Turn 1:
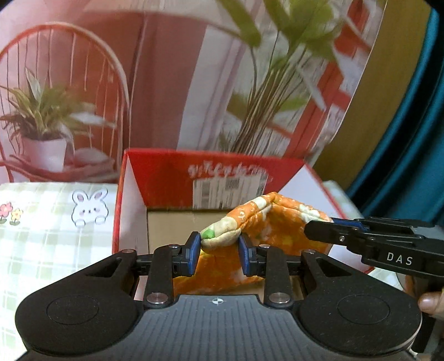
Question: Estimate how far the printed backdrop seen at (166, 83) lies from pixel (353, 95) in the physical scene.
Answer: 423 millimeters

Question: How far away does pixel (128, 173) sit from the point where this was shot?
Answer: 234 millimeters

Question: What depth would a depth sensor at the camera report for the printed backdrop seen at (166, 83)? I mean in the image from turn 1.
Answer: 329 millimeters

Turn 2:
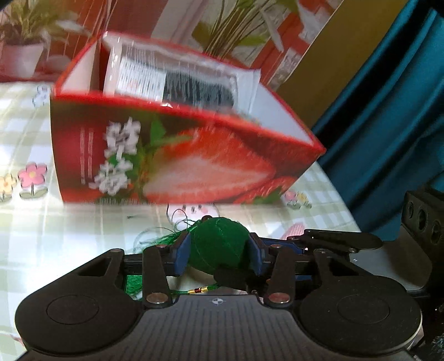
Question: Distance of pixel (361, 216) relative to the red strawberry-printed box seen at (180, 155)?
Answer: 550 millimeters

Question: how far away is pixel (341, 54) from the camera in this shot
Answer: 471 millimeters

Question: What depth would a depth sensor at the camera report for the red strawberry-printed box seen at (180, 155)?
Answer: 173 millimeters

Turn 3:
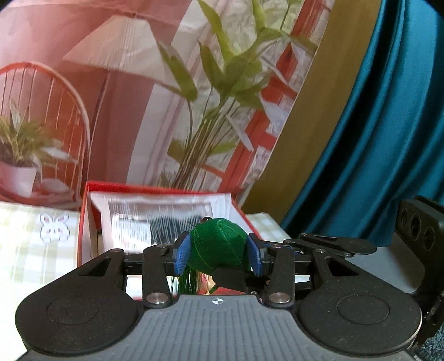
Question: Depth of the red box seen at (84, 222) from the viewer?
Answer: 237 millimeters

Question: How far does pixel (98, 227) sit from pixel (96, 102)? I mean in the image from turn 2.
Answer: 121 millimeters

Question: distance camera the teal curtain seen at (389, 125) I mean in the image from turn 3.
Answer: 391 millimeters

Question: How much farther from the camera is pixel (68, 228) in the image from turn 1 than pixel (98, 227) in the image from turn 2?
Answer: 87 millimeters

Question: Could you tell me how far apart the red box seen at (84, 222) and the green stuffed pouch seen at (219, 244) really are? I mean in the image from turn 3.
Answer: 212 millimeters

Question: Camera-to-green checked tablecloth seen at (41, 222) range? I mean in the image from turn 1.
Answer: 248 millimeters

